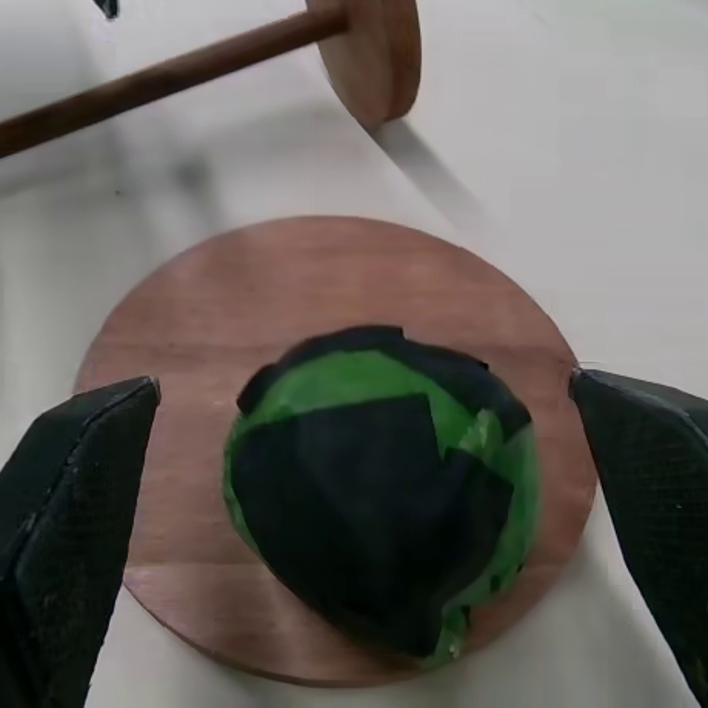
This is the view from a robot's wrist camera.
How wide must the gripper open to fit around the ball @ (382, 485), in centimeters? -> About 5.7cm.
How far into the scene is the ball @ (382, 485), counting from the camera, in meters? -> I'd estimate 0.094m.
